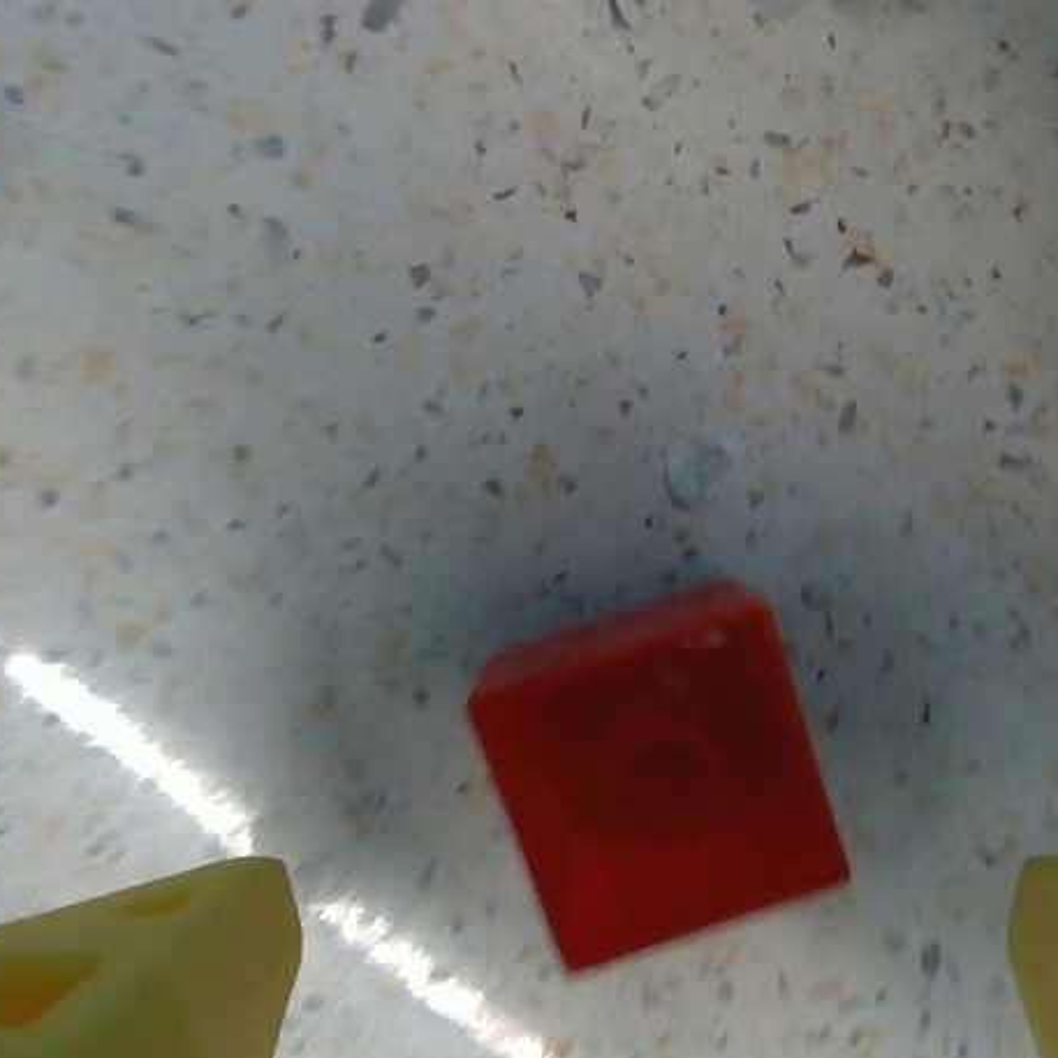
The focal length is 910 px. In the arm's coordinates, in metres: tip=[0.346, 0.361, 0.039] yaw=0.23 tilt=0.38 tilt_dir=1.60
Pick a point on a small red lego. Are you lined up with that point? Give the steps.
Small red lego: at (658, 799)
Where the gripper would land: (650, 898)
Offset right in the picture ≈ 0.002 m
Offset up in the picture ≈ 0.011 m
Picture right, in the arm's axes = (cos(yaw), sin(yaw)) = (cos(0.23), sin(0.23)) = (0.974, 0.228)
Picture up, in the arm's axes = (-sin(yaw), cos(yaw)) = (-0.228, 0.974)
Move = offset right * picture right + offset up * picture up = 0.002 * (0.974, 0.228) + 0.011 * (-0.228, 0.974) = (-0.001, 0.011) m
Goal = tip + move = (0.346, 0.361) + (-0.001, 0.011) = (0.345, 0.372) m
Distance to move = sqrt((-0.001)^2 + 0.011^2) = 0.011 m
Lined up (within 0.02 m)? 0.011 < 0.02, so yes
